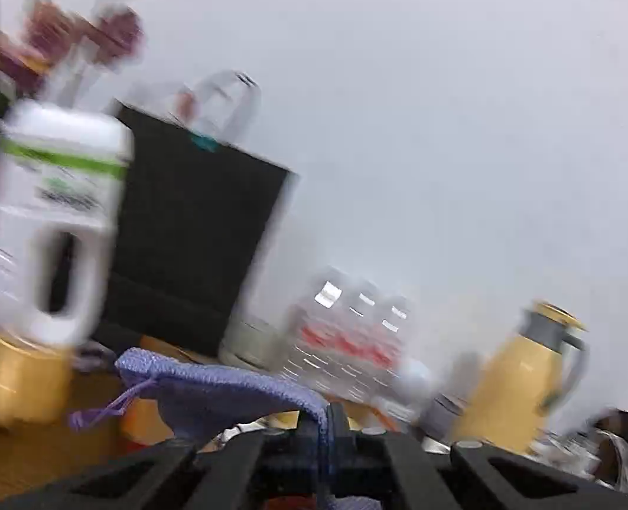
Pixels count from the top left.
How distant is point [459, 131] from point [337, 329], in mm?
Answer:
392
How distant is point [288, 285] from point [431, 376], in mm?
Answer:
290
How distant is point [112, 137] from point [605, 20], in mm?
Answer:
1031
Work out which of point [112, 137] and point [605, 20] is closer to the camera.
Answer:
point [112, 137]
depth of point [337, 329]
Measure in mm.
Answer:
662
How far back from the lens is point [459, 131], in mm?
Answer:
707
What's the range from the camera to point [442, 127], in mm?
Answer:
698
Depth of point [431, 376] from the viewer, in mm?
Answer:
713
